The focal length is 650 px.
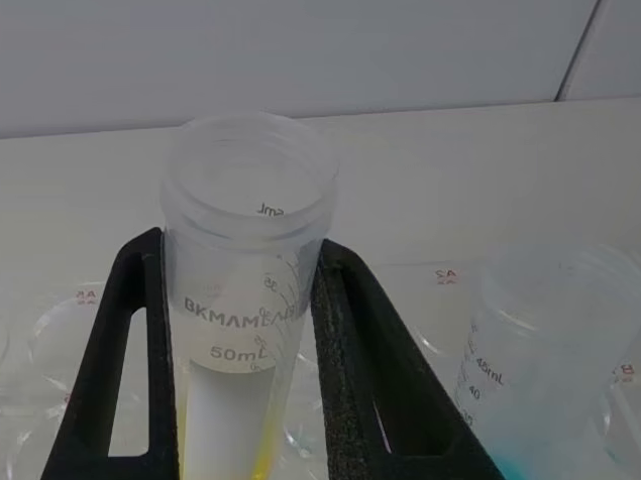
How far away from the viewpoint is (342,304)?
111 millimetres

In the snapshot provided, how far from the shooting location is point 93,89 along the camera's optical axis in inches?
13.53

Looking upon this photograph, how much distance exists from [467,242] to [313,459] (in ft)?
0.455

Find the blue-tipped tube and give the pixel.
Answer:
(543, 366)

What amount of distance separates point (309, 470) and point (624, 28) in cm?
29.6

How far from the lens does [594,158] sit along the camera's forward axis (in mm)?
382

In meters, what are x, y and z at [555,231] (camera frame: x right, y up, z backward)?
(0.110, 0.003, -0.341)

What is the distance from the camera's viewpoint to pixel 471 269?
31.9cm

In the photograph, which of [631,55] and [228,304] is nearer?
[228,304]

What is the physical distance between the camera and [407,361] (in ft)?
0.318

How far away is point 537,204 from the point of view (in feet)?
1.161

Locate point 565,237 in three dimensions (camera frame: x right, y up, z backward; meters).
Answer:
(0.114, 0.000, -0.339)

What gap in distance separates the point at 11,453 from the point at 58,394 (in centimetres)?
2.9

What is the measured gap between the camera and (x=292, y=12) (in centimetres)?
34.0

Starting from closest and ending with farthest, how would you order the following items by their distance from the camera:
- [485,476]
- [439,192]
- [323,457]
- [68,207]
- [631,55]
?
[485,476] → [323,457] → [68,207] → [439,192] → [631,55]

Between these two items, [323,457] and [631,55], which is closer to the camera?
[323,457]

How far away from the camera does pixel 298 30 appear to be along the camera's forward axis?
0.348 meters

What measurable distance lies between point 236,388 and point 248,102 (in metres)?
0.268
